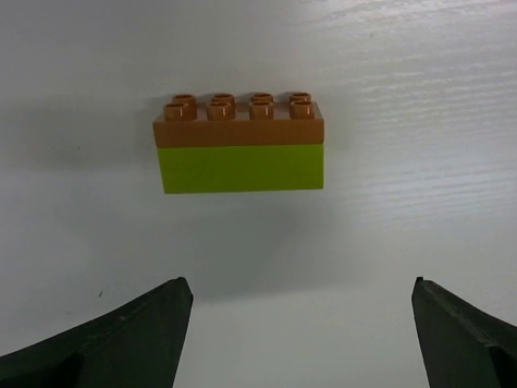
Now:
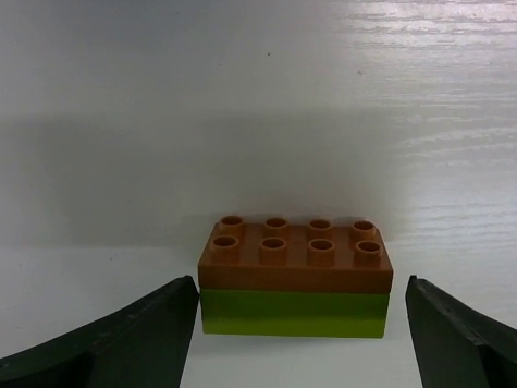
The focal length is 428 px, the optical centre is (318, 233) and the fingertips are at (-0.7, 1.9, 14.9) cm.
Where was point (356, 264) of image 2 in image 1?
[293, 117]
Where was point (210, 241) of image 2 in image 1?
[162, 114]
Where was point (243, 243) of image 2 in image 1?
[192, 111]
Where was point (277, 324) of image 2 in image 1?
[228, 178]
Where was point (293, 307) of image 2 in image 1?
[241, 161]
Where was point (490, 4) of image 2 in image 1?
out of view
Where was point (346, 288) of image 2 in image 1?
[285, 138]
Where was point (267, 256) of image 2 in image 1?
[214, 113]
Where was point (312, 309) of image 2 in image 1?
[258, 161]
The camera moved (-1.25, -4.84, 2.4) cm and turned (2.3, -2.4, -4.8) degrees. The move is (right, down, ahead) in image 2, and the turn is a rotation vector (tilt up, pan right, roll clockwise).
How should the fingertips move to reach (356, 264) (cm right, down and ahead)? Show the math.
Same point in image 1: (293, 117)
Lens distortion: small
Without the rotation = (293, 117) rotated by (-2.3, 2.4, 4.8) degrees = (320, 134)
Shift in y = 134 - 264 = -130 px
Pixels from centre = 134 - 233 = -99 px
Depth = (focal length · move down - pixels from centre · move ahead) / shift = (428 · (-4.84) - (-99) · 2.4) / (-130) = (-2071.52 - (-237.6)) / (-130) = -1833.92 / (-130) = 14.1 cm
Right of the camera = (x - centre x) · depth / focal length = (356 - 318) · 14.1 / 428 = 1.3 cm
Down from the camera = (y - centre y) · depth / focal length = (264 - 233) · 14.1 / 428 = 1.0 cm
From the fingertips = (right, down, depth) - fingertips = (1.3, 1.0, 14.1) - (-0.7, 1.9, 14.9) = (2.0, -0.9, -0.8) cm
Between the fingers? maybe
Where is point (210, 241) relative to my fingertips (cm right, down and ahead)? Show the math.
Same point in image 1: (162, 114)
Lens distortion: small
Without the rotation = (162, 114) rotated by (-2.3, 2.4, 4.8) degrees = (193, 122)
Shift in y = 122 - 241 = -119 px
Pixels from centre = 122 - 233 = -111 px
Depth = (focal length · move down - pixels from centre · move ahead) / shift = (428 · (-4.84) - (-111) · 2.4) / (-119) = (-2071.52 - (-266.4)) / (-119) = -1805.12 / (-119) = 15.2 cm
Right of the camera = (x - centre x) · depth / focal length = (210 - 318) · 15.2 / 428 = -3.8 cm
Down from the camera = (y - centre y) · depth / focal length = (241 - 233) · 15.2 / 428 = 0.3 cm
From the fingertips = (right, down, depth) - fingertips = (-3.8, 0.3, 15.2) - (-0.7, 1.9, 14.9) = (-3.1, -1.6, 0.3) cm
Between the fingers? maybe
